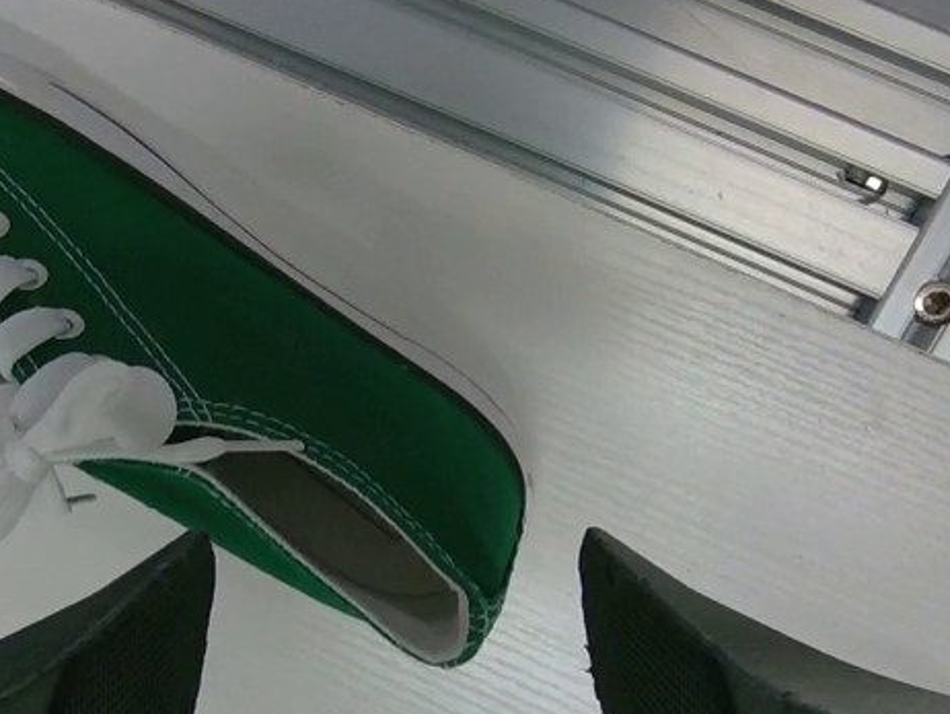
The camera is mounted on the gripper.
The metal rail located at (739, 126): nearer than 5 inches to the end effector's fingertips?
nope
